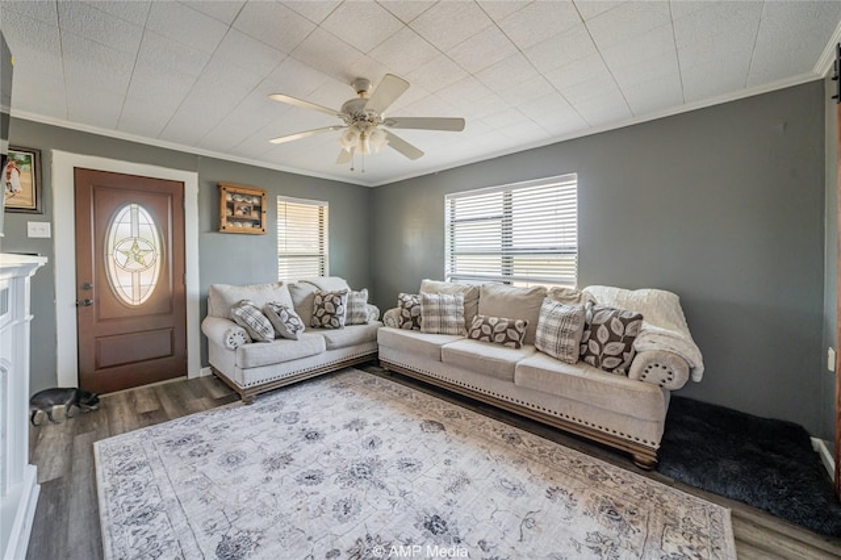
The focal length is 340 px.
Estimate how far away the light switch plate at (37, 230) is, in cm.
290.0
